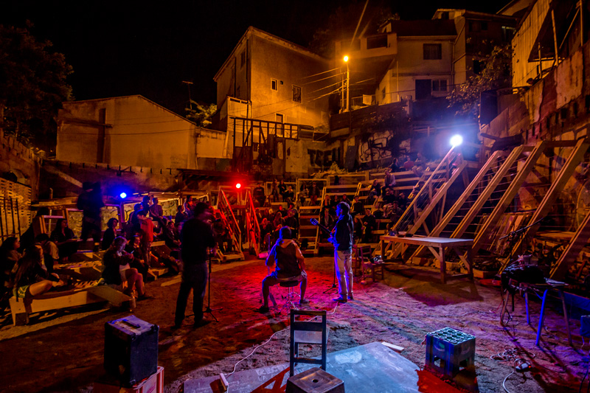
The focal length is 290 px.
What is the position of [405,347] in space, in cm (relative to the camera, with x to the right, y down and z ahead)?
(150, 206, 388)

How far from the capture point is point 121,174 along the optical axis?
51.2ft

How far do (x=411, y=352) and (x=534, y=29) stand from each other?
44.2 ft

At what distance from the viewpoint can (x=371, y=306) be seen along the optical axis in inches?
223

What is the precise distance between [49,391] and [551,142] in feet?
36.5

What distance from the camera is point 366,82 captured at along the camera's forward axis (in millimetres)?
26375

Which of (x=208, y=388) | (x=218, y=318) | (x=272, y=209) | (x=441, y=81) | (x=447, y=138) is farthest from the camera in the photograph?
(x=441, y=81)

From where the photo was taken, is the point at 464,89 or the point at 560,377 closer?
the point at 560,377

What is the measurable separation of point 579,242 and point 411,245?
15.8 feet

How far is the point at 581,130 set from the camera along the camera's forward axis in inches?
287

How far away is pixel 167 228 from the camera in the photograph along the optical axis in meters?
9.69

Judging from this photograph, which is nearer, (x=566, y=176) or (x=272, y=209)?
(x=566, y=176)

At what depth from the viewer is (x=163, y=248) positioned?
9.59 m

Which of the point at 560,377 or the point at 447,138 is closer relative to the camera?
the point at 560,377

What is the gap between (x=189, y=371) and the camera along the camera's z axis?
3412 millimetres

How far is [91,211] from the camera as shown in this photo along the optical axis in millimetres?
8992

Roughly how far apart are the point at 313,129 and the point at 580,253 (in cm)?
1980

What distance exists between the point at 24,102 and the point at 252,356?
22.8 metres

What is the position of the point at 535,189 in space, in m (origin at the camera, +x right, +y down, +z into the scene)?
(7.52, -0.21, 8.95)

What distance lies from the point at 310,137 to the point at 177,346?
21.1 metres

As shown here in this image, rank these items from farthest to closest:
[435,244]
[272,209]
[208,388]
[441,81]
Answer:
[441,81]
[272,209]
[435,244]
[208,388]

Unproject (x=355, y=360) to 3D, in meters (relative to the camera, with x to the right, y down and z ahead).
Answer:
(0.74, 2.01, 3.51)

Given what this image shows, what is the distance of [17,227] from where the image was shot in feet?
28.9
